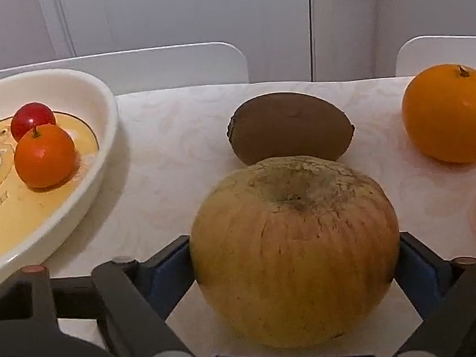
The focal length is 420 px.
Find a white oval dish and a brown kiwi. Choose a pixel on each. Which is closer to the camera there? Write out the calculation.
White oval dish: at (79, 94), depth: about 25.5 cm
Brown kiwi: at (274, 125), depth: about 20.8 cm
Depths: 20.8 < 25.5
Answer: brown kiwi
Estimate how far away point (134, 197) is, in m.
0.213
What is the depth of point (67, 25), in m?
1.099
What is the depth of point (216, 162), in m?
0.232
